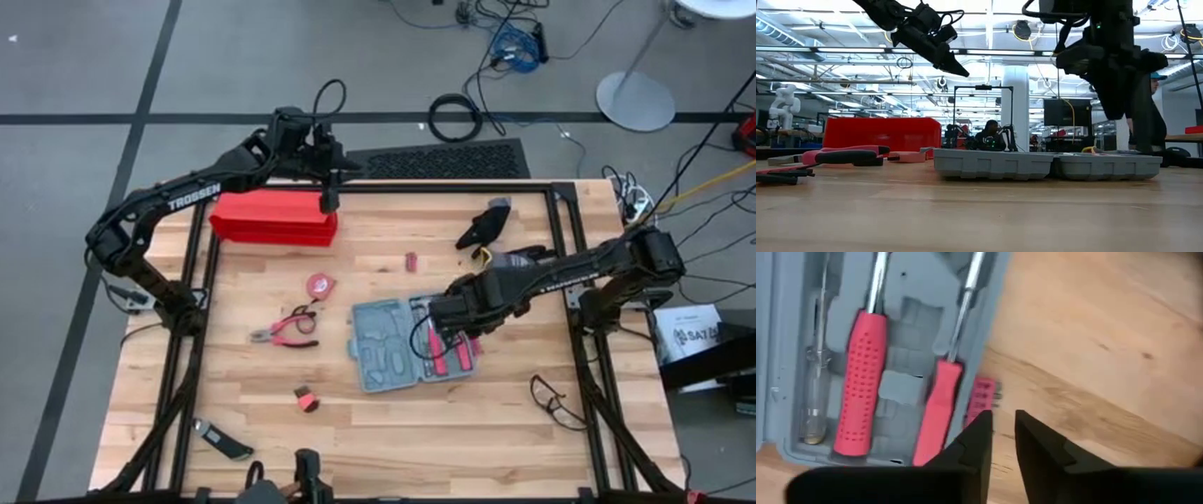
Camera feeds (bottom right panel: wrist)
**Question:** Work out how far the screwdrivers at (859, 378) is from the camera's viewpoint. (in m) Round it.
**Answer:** Approximately 0.15 m

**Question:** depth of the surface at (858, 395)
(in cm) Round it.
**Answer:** Approximately 16 cm

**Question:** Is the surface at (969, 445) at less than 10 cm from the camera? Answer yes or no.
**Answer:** Yes

